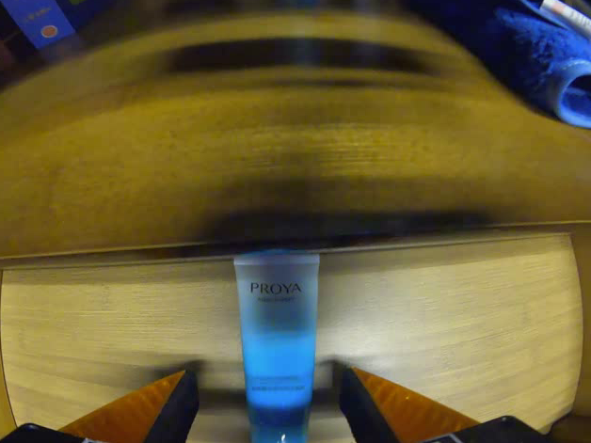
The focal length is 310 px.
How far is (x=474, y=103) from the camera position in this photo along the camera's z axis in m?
0.08

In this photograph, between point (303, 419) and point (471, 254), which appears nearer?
point (303, 419)

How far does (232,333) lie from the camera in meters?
0.13

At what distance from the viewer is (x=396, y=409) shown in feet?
0.27

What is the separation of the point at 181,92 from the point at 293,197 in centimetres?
5.6

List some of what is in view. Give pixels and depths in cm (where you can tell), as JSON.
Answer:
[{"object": "open drawer", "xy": [456, 329], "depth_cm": 13.6}, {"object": "blue cosmetic tube", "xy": [278, 347], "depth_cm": 9.6}, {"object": "blue towel", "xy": [532, 47]}]

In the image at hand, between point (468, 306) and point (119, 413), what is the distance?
169mm

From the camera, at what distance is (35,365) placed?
11.8cm

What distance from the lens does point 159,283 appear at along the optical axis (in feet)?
0.46

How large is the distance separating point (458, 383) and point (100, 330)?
0.20 metres

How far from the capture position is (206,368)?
4.97 inches

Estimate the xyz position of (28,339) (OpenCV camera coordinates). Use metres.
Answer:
(-0.166, 0.079, 0.124)

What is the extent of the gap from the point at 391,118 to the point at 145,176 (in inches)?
2.56

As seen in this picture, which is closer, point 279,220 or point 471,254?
point 279,220

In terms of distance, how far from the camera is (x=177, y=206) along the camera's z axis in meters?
0.06

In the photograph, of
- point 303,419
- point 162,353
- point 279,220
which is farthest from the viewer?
point 162,353

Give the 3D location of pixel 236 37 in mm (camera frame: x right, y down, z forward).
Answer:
(-20, -84, 99)

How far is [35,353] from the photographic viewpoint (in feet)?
0.40
